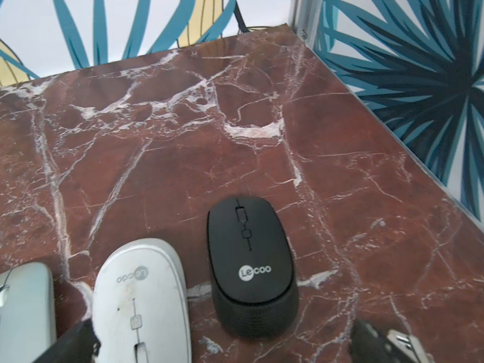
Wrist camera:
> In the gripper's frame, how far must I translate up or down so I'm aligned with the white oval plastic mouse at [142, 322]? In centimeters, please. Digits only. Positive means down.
5.2
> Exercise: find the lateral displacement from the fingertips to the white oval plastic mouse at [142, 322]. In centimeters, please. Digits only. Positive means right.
-4.8
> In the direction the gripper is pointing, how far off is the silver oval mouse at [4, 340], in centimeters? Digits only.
4.0
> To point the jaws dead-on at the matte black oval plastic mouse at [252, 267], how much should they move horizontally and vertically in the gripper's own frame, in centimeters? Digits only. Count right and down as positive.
(1.9, 3.3)
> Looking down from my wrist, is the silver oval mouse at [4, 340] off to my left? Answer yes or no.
yes
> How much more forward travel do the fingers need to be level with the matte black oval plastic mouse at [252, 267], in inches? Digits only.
2.7
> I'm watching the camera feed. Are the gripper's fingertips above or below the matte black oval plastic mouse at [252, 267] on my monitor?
below
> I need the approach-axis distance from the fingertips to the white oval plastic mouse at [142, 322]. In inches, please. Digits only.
1.8
